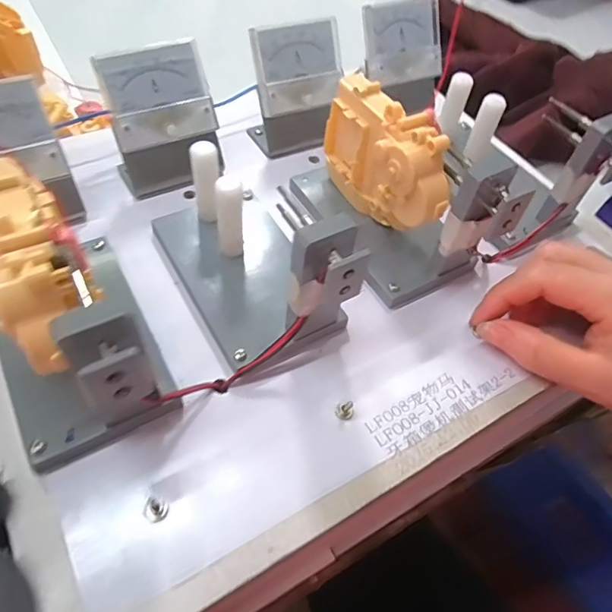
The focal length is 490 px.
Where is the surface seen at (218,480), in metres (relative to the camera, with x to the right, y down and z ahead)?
(-0.040, 0.080, 0.225)

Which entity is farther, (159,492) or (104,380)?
(159,492)

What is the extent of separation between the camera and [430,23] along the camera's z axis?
0.378 meters

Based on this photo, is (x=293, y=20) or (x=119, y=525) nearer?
(x=119, y=525)

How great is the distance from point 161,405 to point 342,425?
8.8 cm

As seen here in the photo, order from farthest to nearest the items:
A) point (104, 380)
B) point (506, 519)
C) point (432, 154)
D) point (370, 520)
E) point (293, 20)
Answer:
point (506, 519), point (293, 20), point (370, 520), point (432, 154), point (104, 380)

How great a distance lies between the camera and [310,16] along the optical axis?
2.377ft

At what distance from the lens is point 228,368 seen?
25.7cm

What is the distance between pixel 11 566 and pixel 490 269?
0.295 metres

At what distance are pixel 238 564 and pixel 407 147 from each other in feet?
0.702

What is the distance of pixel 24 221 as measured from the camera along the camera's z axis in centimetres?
20.4

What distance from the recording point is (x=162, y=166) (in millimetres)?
323

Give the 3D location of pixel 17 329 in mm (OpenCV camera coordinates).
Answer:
(-110, 9, 187)

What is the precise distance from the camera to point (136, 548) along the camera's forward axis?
0.203 metres

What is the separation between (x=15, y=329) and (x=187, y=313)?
0.099 meters

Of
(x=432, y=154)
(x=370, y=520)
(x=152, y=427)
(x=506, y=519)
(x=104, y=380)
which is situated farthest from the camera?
(x=506, y=519)

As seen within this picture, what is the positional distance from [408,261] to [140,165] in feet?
0.597

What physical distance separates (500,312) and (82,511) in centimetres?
23.0

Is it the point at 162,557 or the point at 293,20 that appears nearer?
the point at 162,557

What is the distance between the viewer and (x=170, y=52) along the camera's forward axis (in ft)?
0.998

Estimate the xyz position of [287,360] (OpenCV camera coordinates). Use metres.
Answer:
(-0.010, 0.029, 0.258)

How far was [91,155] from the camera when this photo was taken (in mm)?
338

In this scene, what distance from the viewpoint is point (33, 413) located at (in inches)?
8.73
